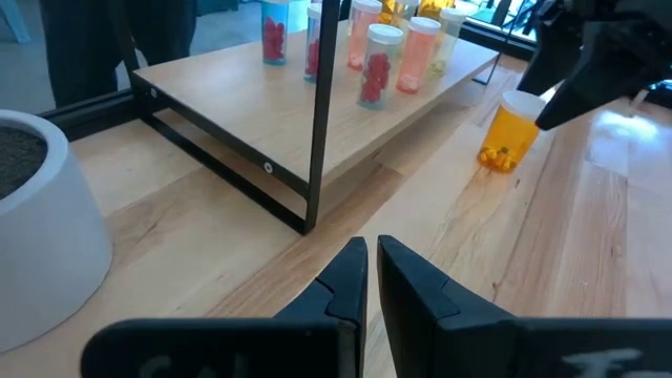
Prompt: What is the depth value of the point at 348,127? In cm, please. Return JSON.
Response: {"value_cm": 25.3}

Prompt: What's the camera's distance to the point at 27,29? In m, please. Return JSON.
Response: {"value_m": 2.155}

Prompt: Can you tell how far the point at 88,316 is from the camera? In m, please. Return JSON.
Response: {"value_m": 0.166}

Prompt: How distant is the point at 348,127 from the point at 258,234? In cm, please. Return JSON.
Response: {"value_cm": 10.1}

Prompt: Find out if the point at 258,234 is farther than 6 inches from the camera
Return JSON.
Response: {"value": true}

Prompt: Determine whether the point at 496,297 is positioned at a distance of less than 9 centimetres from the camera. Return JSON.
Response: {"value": false}

